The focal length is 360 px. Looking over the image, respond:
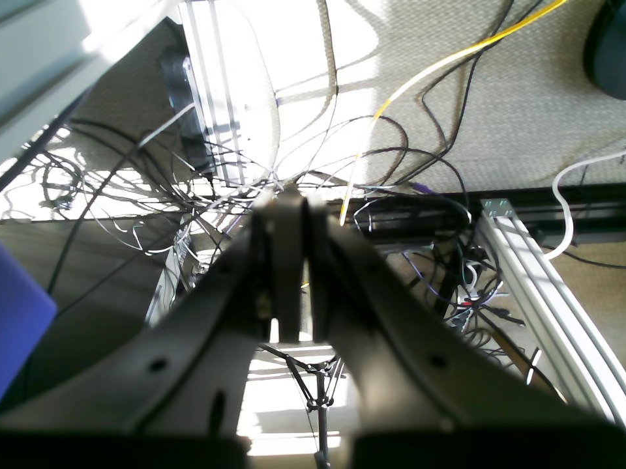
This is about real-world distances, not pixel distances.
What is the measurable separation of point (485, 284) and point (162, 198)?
84.3 centimetres

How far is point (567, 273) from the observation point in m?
0.961

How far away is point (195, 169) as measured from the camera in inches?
26.02

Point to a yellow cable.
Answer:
(436, 66)

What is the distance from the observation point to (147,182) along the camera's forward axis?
758mm

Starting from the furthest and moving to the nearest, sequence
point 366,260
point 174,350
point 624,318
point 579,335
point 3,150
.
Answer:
point 624,318 > point 579,335 > point 3,150 > point 366,260 > point 174,350

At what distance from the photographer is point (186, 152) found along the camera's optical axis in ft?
2.086

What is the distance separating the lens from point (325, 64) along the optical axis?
605mm

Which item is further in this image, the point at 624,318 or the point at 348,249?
the point at 624,318

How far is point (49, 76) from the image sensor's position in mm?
158

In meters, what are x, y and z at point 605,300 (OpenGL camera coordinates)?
(0.843, -0.191, -1.054)

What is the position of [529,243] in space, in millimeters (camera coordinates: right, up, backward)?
(418, -18, -706)

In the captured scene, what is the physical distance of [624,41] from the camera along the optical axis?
22.50 inches

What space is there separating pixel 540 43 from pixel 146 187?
2.572 feet

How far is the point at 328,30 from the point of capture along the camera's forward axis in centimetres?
56.8

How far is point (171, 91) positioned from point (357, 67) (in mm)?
309

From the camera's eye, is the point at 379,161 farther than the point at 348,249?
Yes

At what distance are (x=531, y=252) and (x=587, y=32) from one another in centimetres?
37.7
